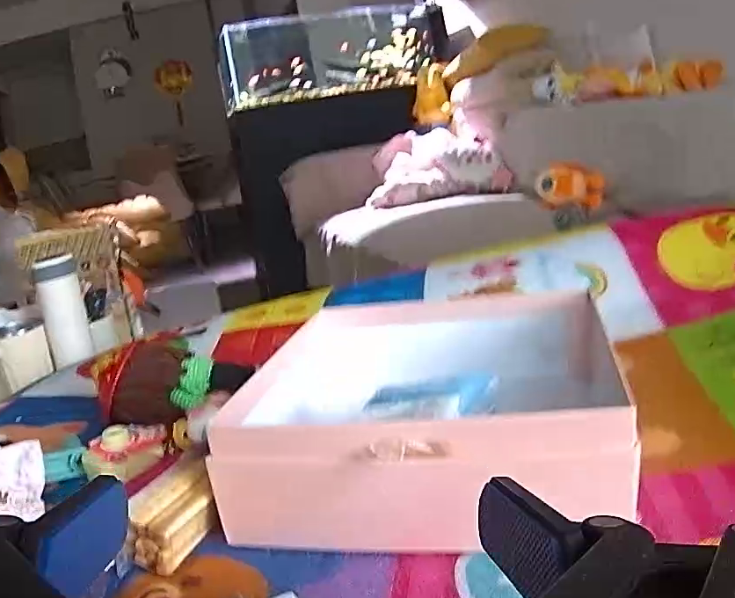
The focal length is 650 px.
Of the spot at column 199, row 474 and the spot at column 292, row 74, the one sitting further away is the spot at column 292, row 74.
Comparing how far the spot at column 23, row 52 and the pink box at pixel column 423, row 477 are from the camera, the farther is the spot at column 23, row 52.
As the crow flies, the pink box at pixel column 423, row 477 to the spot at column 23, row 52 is 19.4 feet.
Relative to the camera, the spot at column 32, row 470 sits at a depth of 1.1 feet.
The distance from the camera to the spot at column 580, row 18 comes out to 6.1 feet.
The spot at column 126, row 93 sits 16.9 feet from the camera.
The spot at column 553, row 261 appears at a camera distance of 2.0 feet.
